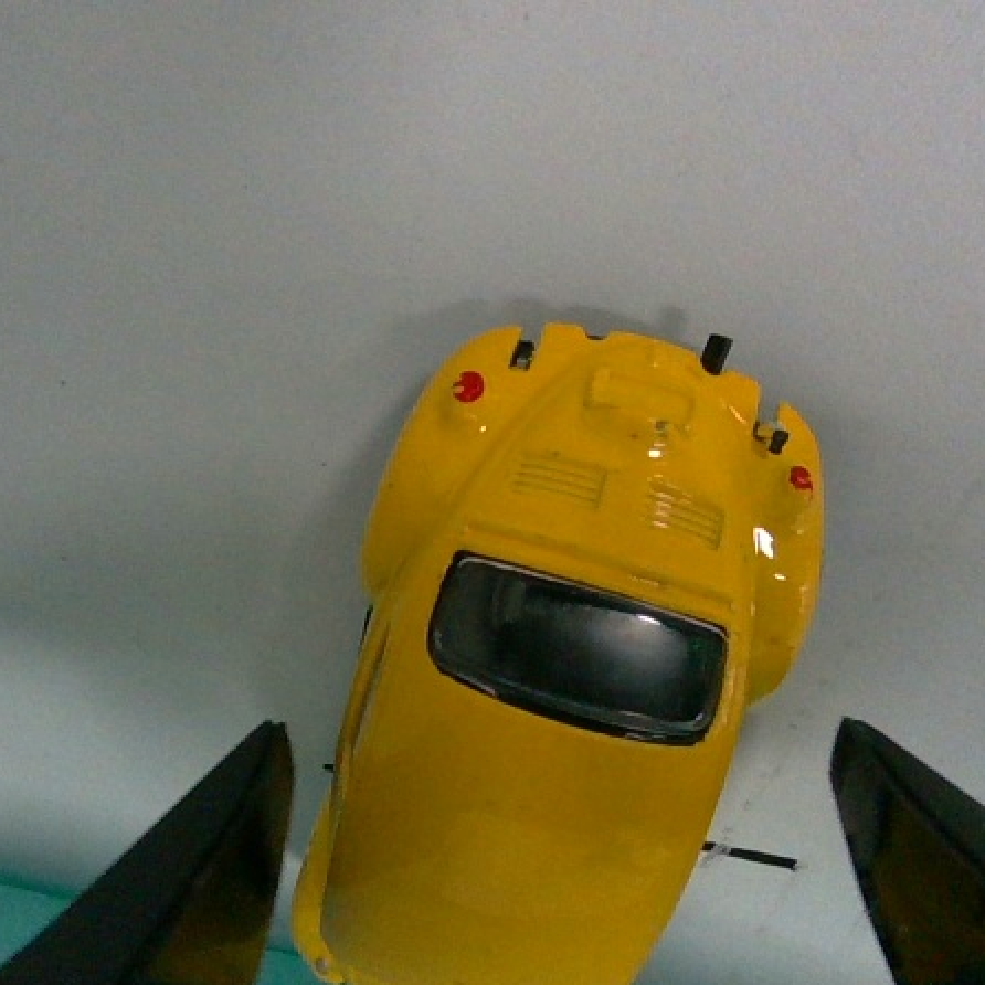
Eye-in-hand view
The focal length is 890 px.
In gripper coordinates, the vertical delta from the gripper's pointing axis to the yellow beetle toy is 1.7 cm up.
